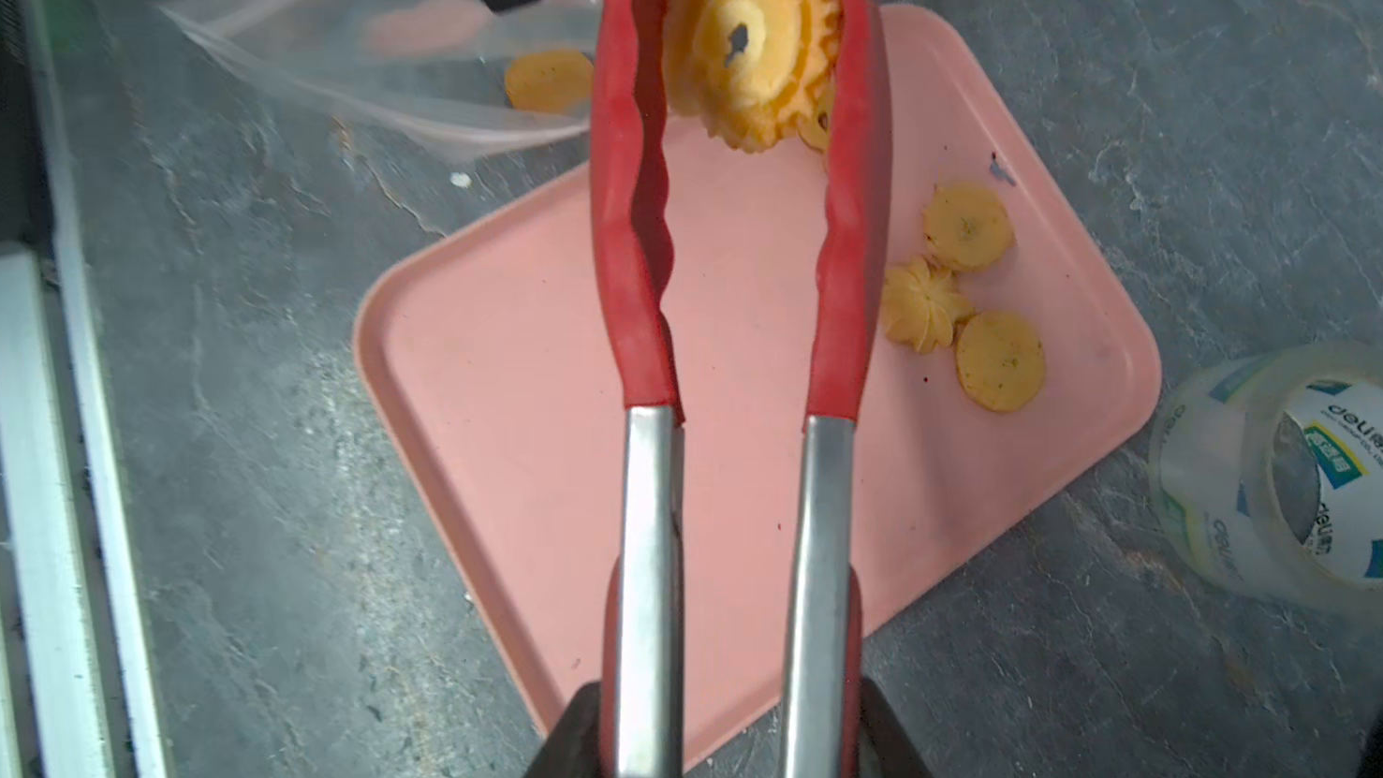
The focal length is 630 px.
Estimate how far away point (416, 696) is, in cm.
24.6
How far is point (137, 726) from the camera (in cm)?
23.5
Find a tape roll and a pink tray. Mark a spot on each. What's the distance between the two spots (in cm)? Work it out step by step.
Tape roll: pixel (1376, 555), depth ~ 26.2 cm
Pink tray: pixel (484, 359), depth ~ 26.6 cm
Difference across the image ~ 38.1 cm
Depth difference = 26.6 - 26.2 = 0.4 cm
Total distance = sqrt(difference across the image**2 + depth difference**2) = sqrt(38.1**2 + 0.4**2) = 38.1 cm
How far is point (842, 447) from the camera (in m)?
0.08
